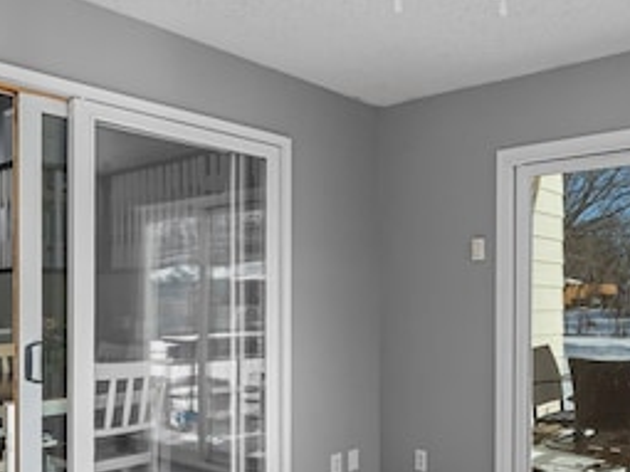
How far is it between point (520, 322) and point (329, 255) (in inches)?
45.6

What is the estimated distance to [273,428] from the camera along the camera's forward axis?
3.62 metres

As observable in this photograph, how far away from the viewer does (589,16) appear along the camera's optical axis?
2838 millimetres

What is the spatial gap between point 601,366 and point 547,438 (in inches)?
20.3

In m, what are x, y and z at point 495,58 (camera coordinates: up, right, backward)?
(0.89, 0.93, -3.41)

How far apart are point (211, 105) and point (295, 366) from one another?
1.40 m

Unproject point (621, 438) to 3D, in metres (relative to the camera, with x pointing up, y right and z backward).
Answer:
(-1.02, 1.54, -3.10)

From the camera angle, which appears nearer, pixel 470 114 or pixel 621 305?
pixel 621 305

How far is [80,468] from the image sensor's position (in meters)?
2.97

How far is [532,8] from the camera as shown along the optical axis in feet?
9.28

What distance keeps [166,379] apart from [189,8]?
1.61m

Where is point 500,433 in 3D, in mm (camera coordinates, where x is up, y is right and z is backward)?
(-1081, 1014, -3507)

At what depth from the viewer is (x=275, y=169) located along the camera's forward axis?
12.4 feet

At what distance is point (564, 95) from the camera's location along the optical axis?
135 inches

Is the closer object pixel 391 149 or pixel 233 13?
pixel 233 13

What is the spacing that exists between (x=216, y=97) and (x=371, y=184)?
1.14 metres

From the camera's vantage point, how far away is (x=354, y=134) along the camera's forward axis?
4.21 meters

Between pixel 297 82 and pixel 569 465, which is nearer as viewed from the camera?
pixel 569 465

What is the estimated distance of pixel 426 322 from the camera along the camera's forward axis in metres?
3.96

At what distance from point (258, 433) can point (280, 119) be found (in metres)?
1.65

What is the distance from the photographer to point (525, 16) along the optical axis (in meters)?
2.91
